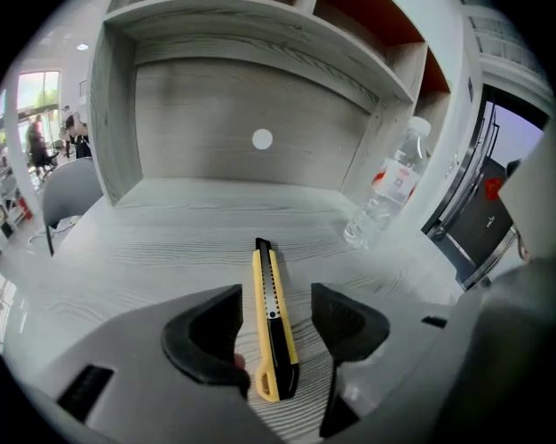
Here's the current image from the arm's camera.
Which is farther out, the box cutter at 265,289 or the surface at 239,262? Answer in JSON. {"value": "surface at 239,262"}
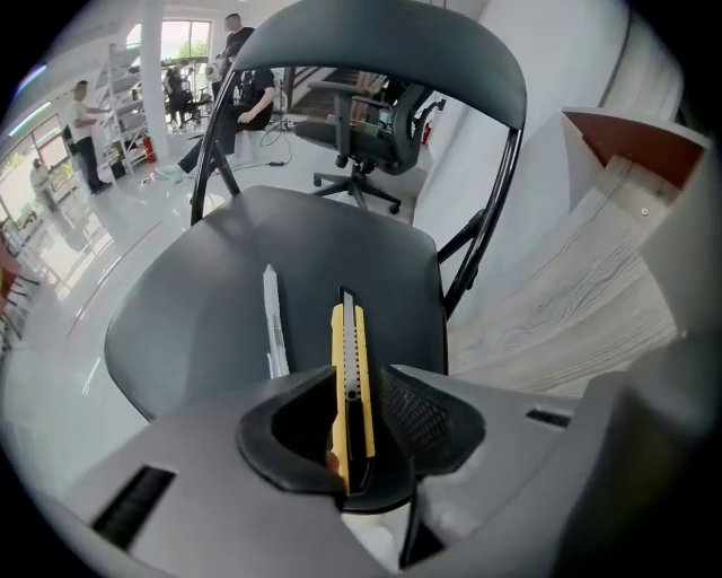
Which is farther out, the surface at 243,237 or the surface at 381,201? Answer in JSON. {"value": "surface at 381,201"}
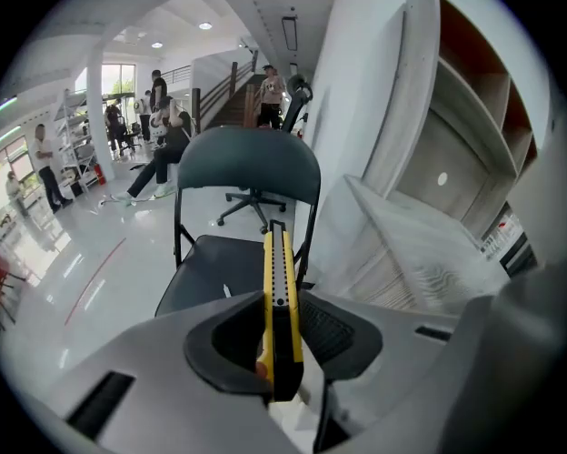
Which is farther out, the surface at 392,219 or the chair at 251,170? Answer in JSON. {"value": "chair at 251,170"}
